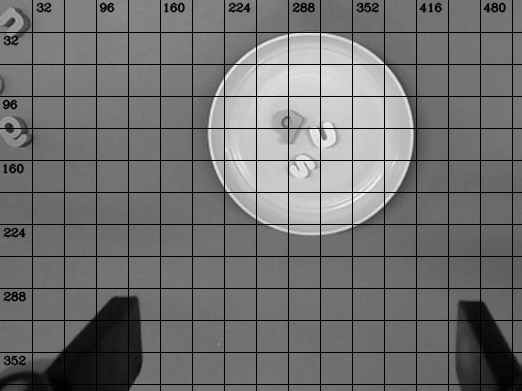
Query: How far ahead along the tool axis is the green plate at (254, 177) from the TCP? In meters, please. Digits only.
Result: 0.378
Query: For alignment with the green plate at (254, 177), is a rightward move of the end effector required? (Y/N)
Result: N
